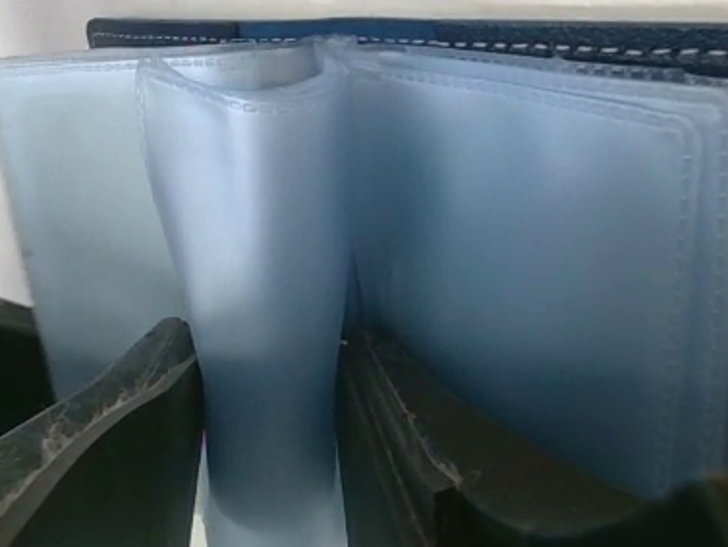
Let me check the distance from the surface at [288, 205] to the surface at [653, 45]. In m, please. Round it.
The distance from the surface at [288, 205] to the surface at [653, 45] is 0.05 m.
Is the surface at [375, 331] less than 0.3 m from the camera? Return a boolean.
true
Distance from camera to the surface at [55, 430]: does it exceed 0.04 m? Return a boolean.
true
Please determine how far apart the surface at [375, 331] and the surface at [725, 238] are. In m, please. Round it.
From the surface at [375, 331] to the surface at [725, 238] it is 0.06 m.
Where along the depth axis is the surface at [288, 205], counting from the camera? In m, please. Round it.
The estimated depth of the surface at [288, 205] from the camera is 0.11 m.
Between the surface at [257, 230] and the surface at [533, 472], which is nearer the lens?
Of the surface at [533, 472] and the surface at [257, 230], the camera is closer to the surface at [533, 472].
